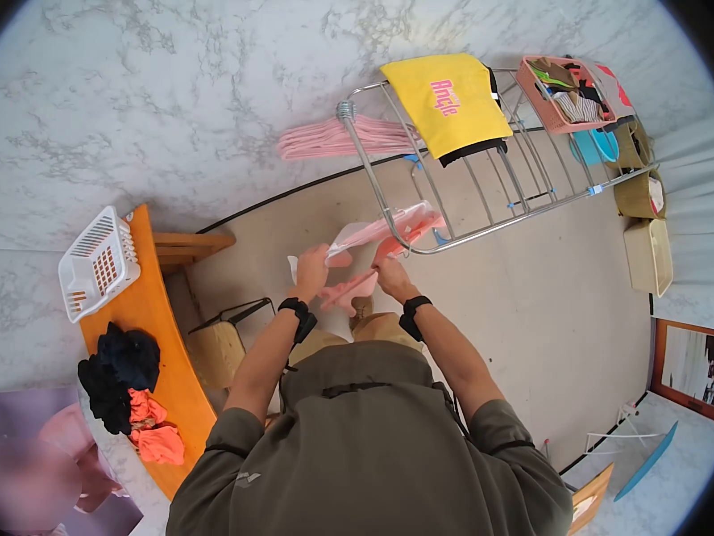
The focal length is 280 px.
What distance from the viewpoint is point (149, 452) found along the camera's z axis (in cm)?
54.6

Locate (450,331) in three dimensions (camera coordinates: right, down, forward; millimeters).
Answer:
(159, 107, 440)

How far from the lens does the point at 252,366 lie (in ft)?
1.229

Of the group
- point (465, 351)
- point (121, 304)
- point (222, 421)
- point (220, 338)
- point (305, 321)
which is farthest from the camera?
point (220, 338)

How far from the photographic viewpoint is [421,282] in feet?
4.537

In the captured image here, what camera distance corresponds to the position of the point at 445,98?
0.561m

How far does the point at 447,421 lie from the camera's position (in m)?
0.248

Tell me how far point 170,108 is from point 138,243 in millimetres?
436

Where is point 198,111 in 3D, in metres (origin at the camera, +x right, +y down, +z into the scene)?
(-0.393, -0.401, 0.522)

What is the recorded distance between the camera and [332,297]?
0.741m

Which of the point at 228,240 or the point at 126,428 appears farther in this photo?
the point at 228,240

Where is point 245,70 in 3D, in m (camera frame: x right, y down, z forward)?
(-0.247, -0.456, 0.469)

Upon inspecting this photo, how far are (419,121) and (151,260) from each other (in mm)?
842

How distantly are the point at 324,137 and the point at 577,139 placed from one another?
805 mm

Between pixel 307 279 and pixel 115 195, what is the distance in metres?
0.750

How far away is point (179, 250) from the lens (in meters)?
1.207

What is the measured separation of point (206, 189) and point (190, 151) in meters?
0.295

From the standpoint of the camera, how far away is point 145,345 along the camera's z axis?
0.672 meters

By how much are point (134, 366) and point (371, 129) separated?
3.309 feet

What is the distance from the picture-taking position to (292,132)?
700 millimetres

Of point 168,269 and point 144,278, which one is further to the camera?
point 168,269

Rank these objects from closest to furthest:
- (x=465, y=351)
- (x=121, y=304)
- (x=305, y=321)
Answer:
(x=465, y=351)
(x=305, y=321)
(x=121, y=304)

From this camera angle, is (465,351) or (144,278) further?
(144,278)
